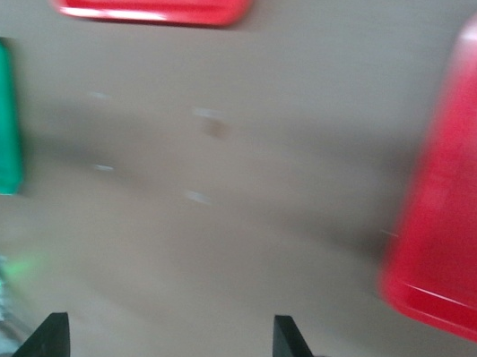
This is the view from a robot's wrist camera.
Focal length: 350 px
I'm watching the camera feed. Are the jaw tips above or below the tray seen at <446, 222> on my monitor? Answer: Below
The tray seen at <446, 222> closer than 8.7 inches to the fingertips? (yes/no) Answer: No
